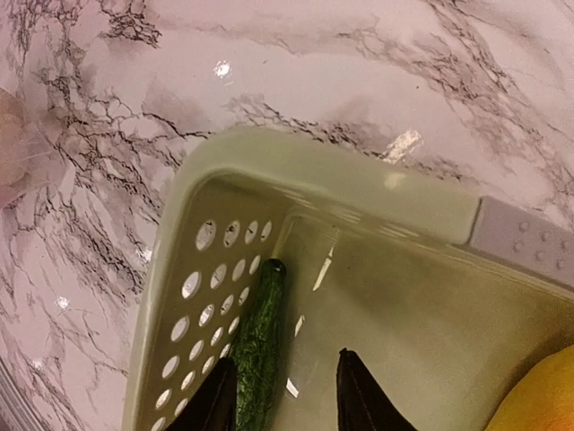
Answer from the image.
How far and in which direction is the green vegetable from the gripper's fingertips? Give it as x, y, z in centimetres using camera axes x right, y down, z forward.
Answer: (-1.1, 0.8, 3.3)
